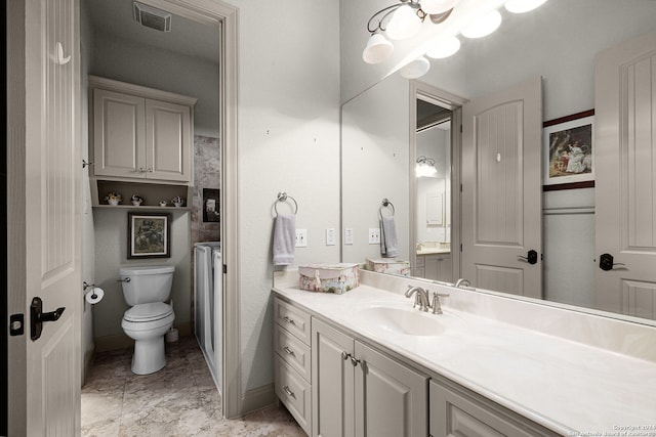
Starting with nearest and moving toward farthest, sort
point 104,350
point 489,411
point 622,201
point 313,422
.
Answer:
point 489,411, point 622,201, point 313,422, point 104,350

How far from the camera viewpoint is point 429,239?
1600 millimetres

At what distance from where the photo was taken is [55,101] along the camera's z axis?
1.04 meters

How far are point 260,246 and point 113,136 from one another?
177 cm

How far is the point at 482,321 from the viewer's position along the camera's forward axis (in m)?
1.22

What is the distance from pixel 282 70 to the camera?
6.41ft

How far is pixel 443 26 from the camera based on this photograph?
149cm

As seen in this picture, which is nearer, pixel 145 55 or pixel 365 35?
pixel 365 35

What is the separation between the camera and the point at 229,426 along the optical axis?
5.67ft

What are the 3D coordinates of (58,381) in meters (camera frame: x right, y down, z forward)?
(-0.93, 0.56, 1.07)

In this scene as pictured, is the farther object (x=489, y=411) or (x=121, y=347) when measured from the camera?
(x=121, y=347)

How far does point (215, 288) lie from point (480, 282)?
65.2 inches

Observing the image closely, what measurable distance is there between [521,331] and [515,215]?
423mm

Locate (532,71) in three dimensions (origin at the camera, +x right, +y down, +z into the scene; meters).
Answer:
(0.75, -0.54, 1.14)

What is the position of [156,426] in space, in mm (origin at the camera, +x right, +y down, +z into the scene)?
(-951, 1153, 1724)

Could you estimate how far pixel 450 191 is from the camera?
57.4 inches

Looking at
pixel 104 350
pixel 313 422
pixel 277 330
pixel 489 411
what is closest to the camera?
pixel 489 411

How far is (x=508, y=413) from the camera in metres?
0.69

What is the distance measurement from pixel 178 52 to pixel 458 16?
9.03ft

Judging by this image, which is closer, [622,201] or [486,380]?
[486,380]

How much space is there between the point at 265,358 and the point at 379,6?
222 centimetres

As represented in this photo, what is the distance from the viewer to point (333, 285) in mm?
1763

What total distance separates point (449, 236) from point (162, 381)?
7.21 feet
